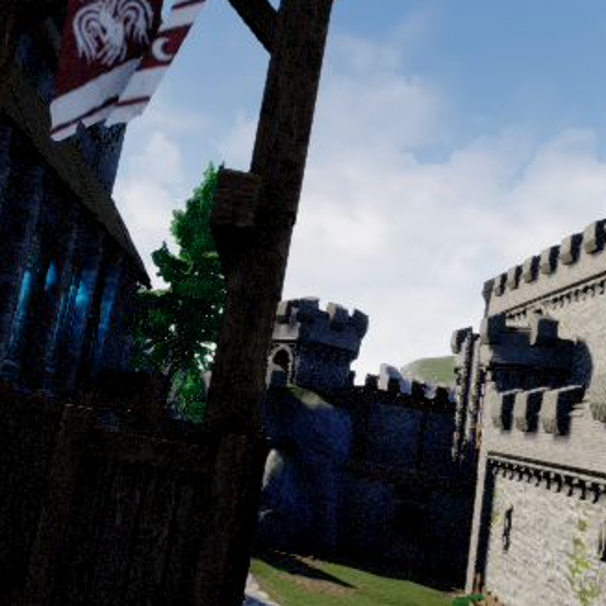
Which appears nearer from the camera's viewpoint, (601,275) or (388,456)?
(601,275)

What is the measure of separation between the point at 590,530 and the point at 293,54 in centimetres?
2593

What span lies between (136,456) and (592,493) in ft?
83.9

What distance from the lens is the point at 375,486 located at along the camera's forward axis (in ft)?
138

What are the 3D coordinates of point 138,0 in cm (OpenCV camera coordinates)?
(-190, -344, 668)

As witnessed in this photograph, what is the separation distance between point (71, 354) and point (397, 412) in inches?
1370

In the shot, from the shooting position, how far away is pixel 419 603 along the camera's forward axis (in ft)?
103

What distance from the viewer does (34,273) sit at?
16605mm

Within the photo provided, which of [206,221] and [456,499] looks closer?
[206,221]

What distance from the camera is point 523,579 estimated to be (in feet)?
96.2

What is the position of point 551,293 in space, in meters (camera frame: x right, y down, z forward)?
(17.80, -0.60, 45.12)

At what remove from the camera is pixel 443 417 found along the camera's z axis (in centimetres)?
5033

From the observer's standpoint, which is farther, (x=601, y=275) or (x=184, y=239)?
(x=601, y=275)

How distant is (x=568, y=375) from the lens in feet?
135

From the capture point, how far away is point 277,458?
132ft

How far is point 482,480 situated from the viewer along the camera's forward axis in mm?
35021

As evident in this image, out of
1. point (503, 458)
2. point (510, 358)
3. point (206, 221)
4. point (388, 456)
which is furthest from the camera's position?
point (388, 456)

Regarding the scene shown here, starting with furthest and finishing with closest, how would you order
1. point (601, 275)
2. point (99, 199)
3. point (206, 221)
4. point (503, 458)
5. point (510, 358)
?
point (510, 358) → point (601, 275) → point (503, 458) → point (206, 221) → point (99, 199)

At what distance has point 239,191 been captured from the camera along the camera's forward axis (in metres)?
3.48

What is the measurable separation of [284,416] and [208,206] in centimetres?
2073

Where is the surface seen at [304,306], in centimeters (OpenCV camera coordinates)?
(-4, 35, 4644)

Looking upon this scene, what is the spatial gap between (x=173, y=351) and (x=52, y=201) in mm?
10328

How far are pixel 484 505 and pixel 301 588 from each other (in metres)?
11.7
